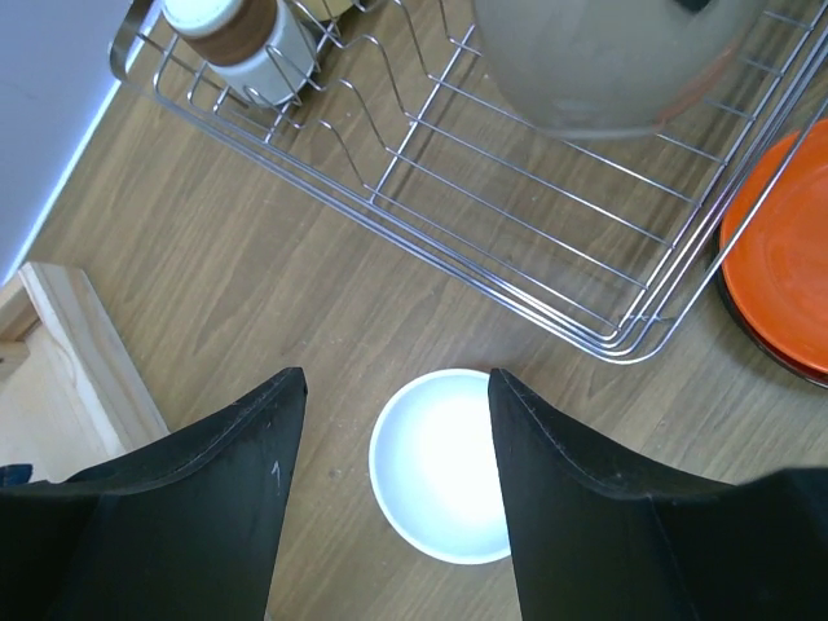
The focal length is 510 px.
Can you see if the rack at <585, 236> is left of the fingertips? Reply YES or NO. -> NO.
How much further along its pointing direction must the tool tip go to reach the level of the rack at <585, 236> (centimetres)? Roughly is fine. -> Around 19 centimetres.
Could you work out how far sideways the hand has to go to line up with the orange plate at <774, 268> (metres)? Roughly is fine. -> Right: 0.22 metres.
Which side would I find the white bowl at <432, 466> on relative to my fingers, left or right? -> Right.
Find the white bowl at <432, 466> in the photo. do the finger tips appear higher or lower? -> Higher.
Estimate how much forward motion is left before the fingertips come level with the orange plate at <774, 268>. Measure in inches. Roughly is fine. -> Around 5 inches.
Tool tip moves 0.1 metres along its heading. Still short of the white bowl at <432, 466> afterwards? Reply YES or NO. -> NO.
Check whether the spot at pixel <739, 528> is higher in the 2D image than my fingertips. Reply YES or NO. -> NO.
